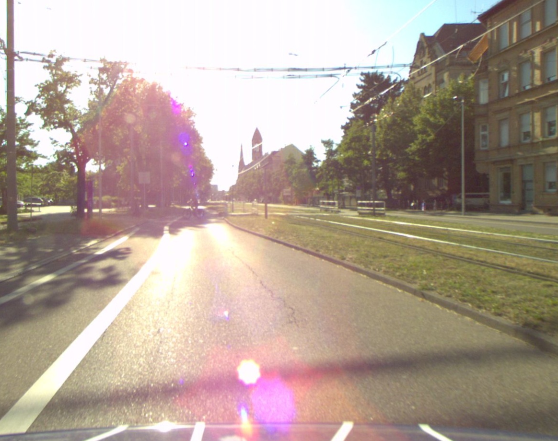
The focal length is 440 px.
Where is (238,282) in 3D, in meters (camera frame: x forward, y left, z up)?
(8.86, 0.92, -1.24)

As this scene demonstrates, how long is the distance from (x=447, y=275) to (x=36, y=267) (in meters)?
9.43

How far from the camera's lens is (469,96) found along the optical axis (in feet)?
142

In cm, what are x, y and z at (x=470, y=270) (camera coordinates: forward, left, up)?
(928, -350, -94)

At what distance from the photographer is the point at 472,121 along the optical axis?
44967mm

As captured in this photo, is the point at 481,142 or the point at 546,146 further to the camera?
the point at 481,142

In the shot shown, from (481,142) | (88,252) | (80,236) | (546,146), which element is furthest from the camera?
(481,142)

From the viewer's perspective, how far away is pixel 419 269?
958cm

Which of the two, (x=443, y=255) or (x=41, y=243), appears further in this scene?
(x=41, y=243)

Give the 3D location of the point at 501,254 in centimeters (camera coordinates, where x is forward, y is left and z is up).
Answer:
(1215, -530, -83)

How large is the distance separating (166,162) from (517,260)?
58.0 metres

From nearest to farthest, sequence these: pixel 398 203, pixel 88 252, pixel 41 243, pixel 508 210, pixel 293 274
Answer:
pixel 293 274 < pixel 88 252 < pixel 41 243 < pixel 508 210 < pixel 398 203

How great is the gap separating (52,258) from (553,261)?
42.1ft

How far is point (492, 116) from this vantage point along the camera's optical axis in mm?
38267

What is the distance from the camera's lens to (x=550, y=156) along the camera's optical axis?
107 ft

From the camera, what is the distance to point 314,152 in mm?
80205

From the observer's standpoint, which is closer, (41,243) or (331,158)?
(41,243)

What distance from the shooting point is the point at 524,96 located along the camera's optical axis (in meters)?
34.8

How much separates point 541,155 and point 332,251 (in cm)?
2668

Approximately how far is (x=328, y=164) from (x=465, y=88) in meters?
21.8

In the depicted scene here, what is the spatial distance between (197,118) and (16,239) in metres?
55.4

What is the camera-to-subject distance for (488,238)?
16187 mm

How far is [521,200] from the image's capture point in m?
35.5
